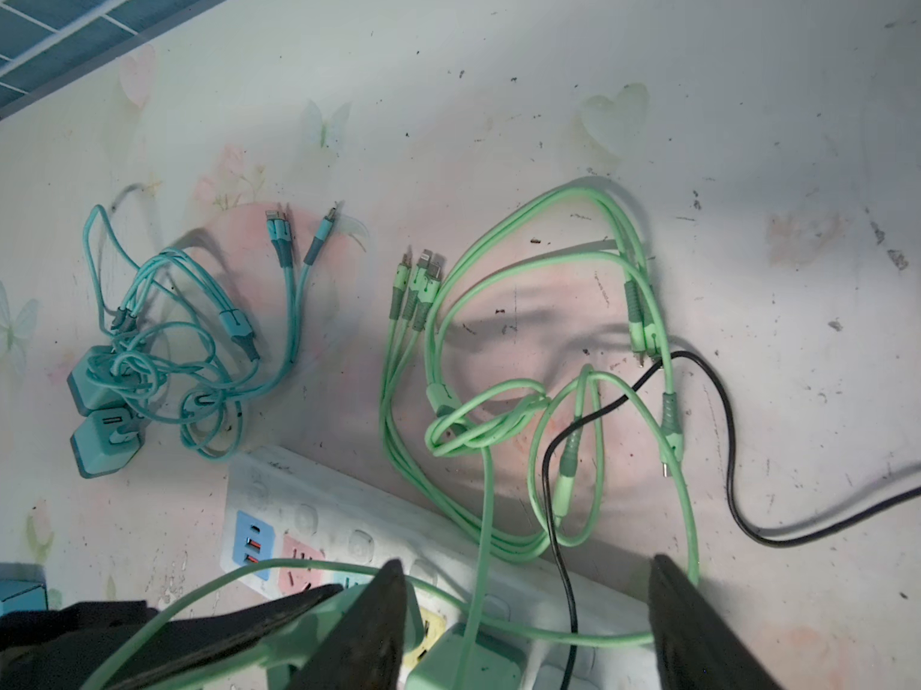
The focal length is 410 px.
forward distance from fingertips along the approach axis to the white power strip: 11.0 cm
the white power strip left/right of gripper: Left
